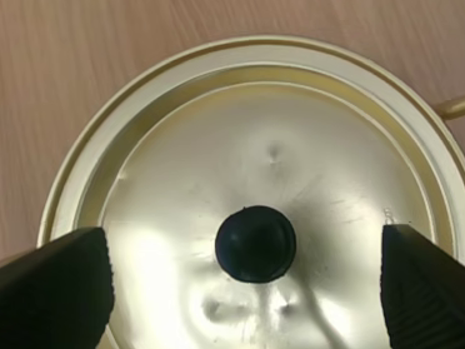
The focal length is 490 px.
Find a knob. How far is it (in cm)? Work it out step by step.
Location: (254, 244)
Edges: (256, 205), (256, 283)
Apparent size = 283 - 205 = 78 px
Physical size ≈ 2.5 cm
Depth = focal length * physical size / apparent size = 490 * 2.5 / 78 = 15.7 cm
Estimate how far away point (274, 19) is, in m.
0.276
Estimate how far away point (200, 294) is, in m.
0.182
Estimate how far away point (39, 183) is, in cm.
26.1
